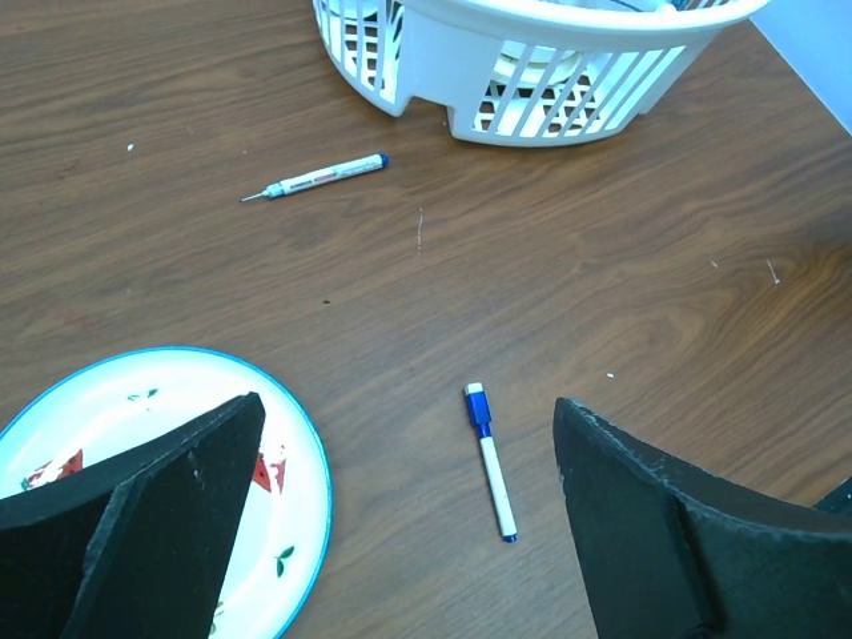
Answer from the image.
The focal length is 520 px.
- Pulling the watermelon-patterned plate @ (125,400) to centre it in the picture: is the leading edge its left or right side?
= right
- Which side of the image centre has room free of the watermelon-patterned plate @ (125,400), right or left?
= right
